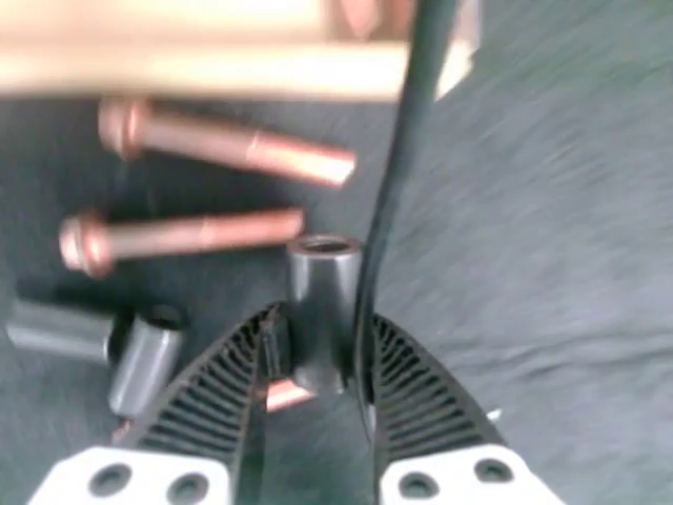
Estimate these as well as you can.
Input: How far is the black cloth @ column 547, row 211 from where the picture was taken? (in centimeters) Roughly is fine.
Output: 14 centimeters
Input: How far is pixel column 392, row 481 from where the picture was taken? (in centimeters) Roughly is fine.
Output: 7 centimeters
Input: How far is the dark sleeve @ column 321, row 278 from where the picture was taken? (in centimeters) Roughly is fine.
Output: 11 centimeters
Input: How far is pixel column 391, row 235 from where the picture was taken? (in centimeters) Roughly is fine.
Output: 15 centimeters
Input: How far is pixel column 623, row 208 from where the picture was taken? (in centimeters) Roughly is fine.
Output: 14 centimeters
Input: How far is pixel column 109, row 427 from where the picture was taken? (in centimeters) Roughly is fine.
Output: 18 centimeters
